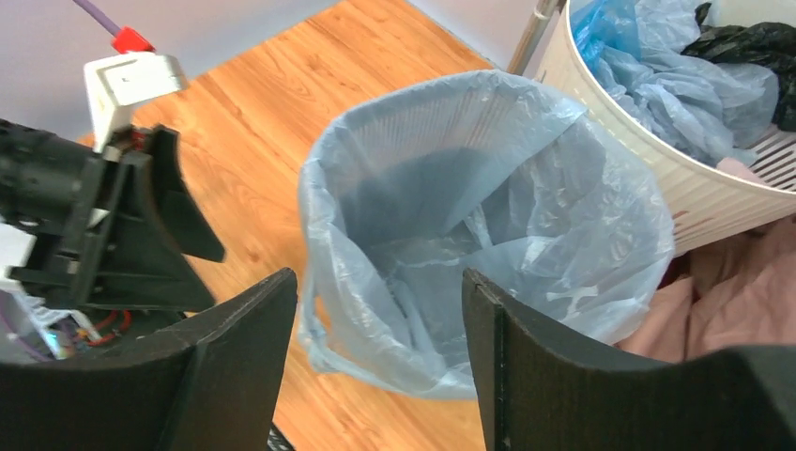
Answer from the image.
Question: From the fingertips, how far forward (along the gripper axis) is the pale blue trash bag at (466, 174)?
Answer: 25.5 cm

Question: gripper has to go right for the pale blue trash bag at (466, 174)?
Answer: yes

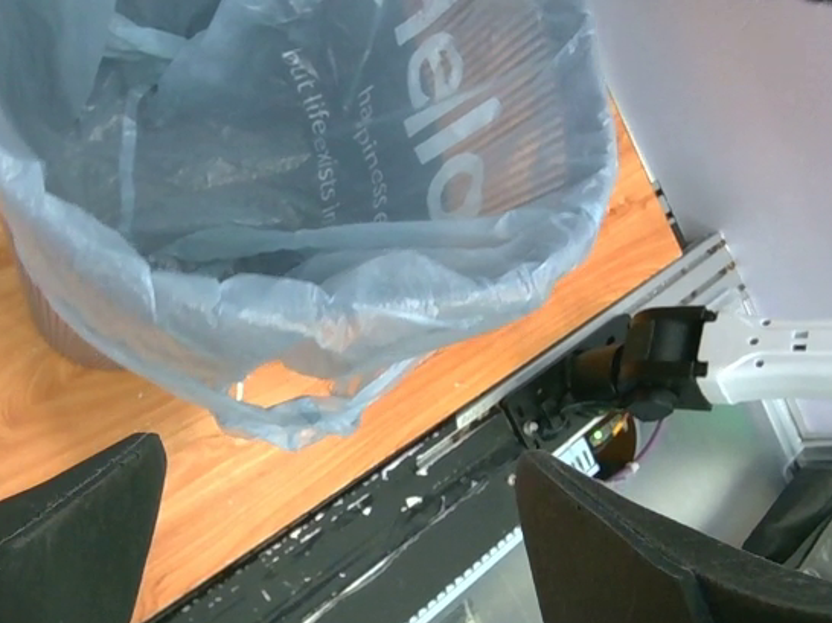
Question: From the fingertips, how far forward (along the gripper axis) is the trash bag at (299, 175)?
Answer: 28.6 cm

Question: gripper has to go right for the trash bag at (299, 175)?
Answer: no

